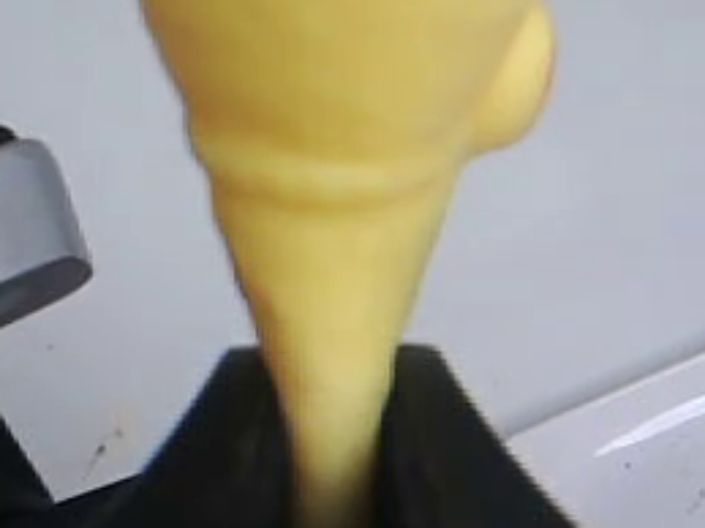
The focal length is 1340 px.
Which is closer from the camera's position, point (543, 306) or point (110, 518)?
point (110, 518)

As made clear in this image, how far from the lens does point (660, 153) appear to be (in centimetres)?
58.8

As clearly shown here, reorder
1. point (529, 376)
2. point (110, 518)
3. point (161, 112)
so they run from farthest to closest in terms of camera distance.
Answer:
point (161, 112)
point (529, 376)
point (110, 518)

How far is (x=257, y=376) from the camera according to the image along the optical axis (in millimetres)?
109

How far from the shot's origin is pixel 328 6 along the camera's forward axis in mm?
92

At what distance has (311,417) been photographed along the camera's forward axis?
10.3cm

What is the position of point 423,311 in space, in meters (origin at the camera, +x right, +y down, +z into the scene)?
(0.029, 0.019, 0.556)

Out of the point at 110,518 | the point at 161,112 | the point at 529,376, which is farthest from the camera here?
the point at 161,112

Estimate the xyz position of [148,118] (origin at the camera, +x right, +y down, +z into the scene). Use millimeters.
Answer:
(-98, -70, 639)

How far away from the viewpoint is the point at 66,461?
530 millimetres

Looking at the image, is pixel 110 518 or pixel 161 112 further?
pixel 161 112

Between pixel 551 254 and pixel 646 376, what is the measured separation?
0.224 ft

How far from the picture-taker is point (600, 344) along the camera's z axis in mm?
533

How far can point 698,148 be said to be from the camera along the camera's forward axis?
0.587 m

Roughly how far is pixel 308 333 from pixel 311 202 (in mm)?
11

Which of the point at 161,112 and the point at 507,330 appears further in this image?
the point at 161,112

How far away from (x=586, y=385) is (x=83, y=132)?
27.2 cm

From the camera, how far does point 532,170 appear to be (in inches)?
23.30

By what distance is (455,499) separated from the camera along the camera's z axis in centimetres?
9.0

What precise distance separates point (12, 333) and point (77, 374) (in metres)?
0.040

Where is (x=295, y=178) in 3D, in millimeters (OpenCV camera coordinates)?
(-4, -7, 102)

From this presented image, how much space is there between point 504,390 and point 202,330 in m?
0.127

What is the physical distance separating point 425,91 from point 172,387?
17.93 inches
